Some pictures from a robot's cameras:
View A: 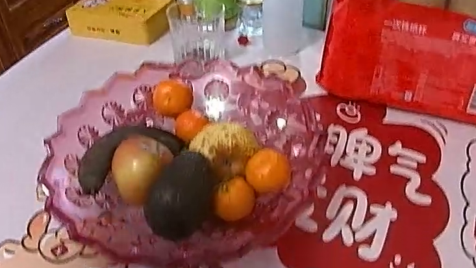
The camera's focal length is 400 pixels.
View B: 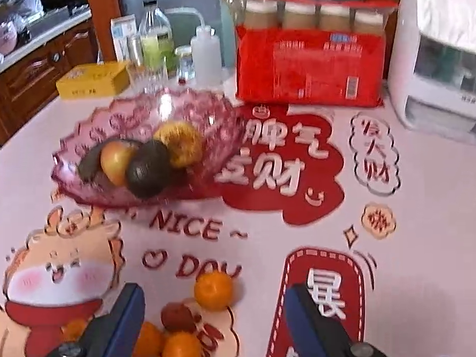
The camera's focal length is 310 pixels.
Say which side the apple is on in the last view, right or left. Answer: Left
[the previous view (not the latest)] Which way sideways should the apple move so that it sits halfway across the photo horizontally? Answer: Right
